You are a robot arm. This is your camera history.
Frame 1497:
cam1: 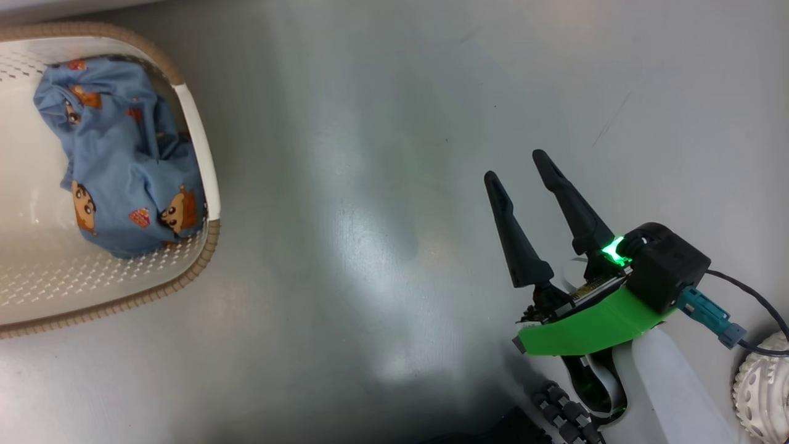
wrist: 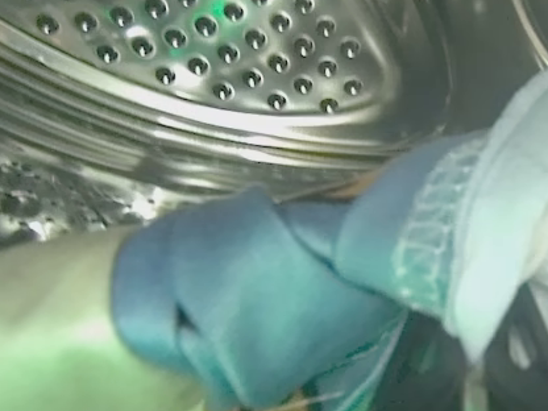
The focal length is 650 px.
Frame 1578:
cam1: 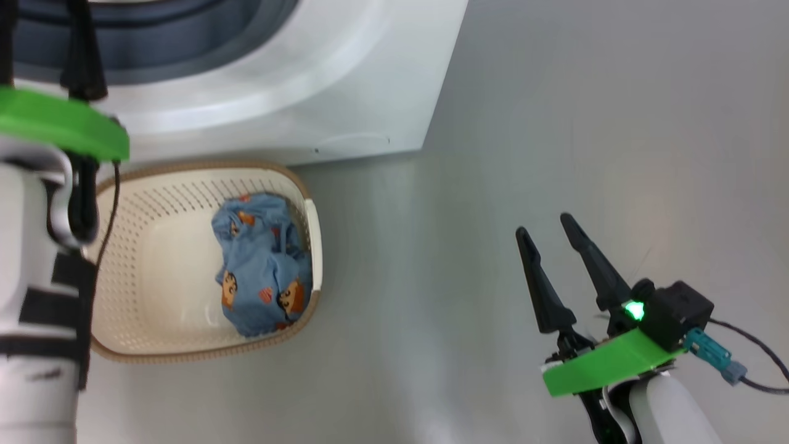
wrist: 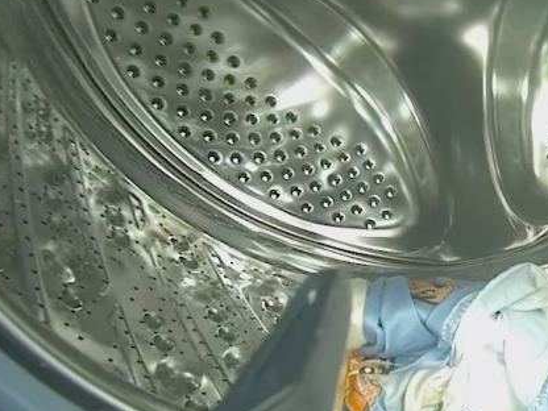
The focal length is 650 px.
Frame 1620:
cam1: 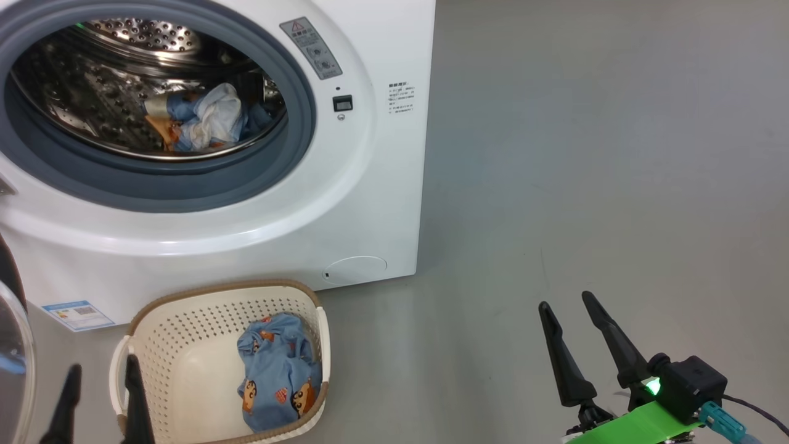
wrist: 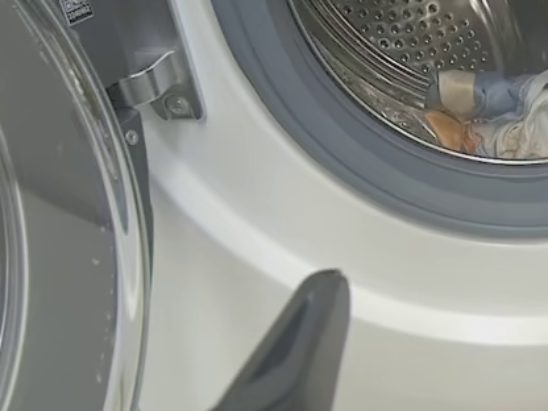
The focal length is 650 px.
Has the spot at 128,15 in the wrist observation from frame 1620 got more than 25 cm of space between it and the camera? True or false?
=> True.
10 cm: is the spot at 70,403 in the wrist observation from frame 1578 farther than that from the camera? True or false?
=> True.
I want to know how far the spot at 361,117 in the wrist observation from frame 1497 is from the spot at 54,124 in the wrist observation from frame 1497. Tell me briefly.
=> Roughly 14.7 cm.
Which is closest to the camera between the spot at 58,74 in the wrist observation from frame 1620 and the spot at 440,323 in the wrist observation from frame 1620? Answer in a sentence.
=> That would be the spot at 58,74 in the wrist observation from frame 1620.
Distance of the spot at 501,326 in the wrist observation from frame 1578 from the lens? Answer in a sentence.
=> The camera is 27.7 cm from the spot at 501,326 in the wrist observation from frame 1578.
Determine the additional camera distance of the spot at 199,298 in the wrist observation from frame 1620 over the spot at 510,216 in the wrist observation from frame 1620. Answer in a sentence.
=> It's 7.3 cm deeper.
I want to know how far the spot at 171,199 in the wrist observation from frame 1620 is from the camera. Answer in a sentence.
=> The depth is 42.8 cm.
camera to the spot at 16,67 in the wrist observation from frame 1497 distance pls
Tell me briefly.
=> Roughly 34.7 cm from the viewpoint.
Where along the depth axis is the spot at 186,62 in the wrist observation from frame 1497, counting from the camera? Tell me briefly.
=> About 34.6 cm from the camera.
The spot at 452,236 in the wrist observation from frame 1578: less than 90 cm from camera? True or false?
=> True.
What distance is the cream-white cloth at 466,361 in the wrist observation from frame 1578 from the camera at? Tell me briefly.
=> Approximately 28.1 cm.
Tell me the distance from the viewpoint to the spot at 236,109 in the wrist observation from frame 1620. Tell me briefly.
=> 40.2 cm.
